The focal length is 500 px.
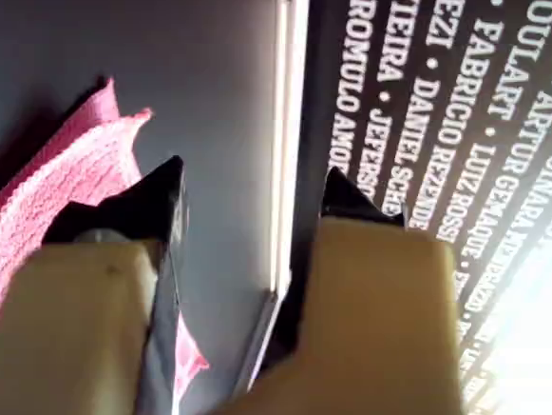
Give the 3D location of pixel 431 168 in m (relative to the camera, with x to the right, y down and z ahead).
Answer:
(0.210, -0.052, 0.682)

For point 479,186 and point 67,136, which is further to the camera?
point 479,186

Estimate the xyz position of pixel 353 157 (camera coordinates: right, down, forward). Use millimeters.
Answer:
(110, -70, 711)

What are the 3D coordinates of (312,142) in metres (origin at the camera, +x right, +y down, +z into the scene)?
(0.051, -0.092, 0.712)

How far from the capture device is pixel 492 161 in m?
0.642

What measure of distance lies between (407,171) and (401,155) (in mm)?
29

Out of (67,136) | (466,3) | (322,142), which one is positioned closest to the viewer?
(67,136)

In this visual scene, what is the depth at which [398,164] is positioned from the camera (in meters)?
0.694

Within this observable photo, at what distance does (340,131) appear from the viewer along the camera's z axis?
685mm

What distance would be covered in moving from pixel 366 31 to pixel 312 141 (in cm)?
18.2

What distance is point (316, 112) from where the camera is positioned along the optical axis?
0.671m

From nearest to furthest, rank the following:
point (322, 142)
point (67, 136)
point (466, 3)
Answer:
point (67, 136), point (466, 3), point (322, 142)

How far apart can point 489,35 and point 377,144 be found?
0.645 ft

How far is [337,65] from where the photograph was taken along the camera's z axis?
0.610 m

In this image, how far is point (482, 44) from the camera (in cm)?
54.1

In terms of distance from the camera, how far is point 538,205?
66.4cm

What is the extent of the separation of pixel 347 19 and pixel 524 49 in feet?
0.618

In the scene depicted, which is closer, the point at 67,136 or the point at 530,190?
the point at 67,136

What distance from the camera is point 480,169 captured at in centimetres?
65.7

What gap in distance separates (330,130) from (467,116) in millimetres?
176

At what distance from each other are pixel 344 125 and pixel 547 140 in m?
0.242

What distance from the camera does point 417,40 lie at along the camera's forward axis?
1.838ft
